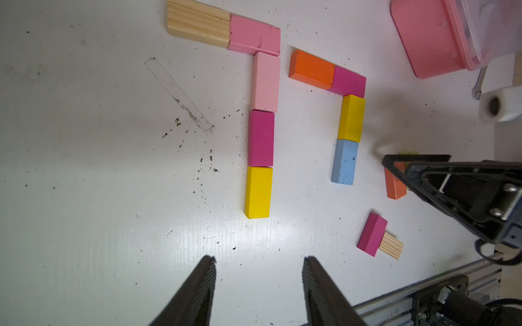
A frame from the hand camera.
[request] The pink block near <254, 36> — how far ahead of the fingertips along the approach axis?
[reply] 7.0 inches
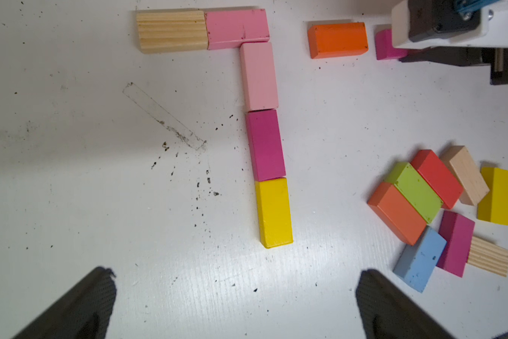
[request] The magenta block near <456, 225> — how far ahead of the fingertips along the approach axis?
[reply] 5.6 inches
